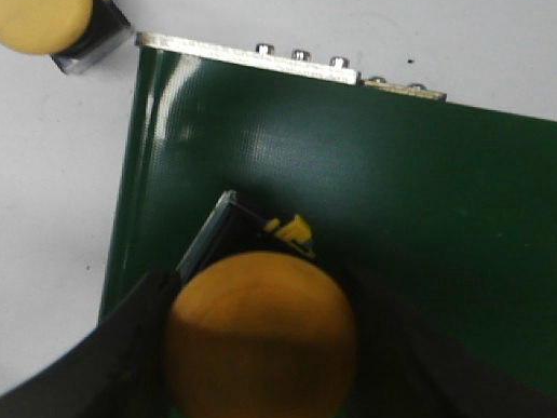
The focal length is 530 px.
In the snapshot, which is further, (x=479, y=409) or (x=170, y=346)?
(x=170, y=346)

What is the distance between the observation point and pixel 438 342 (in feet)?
0.300

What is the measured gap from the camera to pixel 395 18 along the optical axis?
0.255 metres

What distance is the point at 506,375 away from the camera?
3.21 inches

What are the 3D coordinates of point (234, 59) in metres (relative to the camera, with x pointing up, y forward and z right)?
(0.052, 0.184, -0.015)

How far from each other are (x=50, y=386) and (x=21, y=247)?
0.207 meters

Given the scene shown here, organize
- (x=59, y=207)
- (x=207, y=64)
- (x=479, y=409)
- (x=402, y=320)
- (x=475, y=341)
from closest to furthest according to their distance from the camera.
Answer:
(x=479, y=409)
(x=402, y=320)
(x=207, y=64)
(x=475, y=341)
(x=59, y=207)

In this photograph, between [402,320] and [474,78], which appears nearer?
[402,320]

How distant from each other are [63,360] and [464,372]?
0.061m

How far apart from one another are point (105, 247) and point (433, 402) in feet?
0.694

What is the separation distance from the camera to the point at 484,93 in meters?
0.265

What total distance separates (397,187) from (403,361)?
0.113 m

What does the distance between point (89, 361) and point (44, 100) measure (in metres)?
0.200

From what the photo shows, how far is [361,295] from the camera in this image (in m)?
0.118

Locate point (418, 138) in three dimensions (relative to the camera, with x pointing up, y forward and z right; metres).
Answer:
(0.026, 0.195, 0.051)

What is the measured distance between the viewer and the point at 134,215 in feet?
0.627

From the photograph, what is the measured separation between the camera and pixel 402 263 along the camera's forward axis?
0.202 m

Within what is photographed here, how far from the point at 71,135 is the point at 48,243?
0.179ft

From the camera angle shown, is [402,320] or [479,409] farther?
[402,320]

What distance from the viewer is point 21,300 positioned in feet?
0.858

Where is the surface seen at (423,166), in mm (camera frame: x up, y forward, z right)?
(16, 197, 53)

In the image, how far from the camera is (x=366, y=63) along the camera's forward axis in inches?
10.13

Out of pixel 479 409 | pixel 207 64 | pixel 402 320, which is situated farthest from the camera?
pixel 207 64
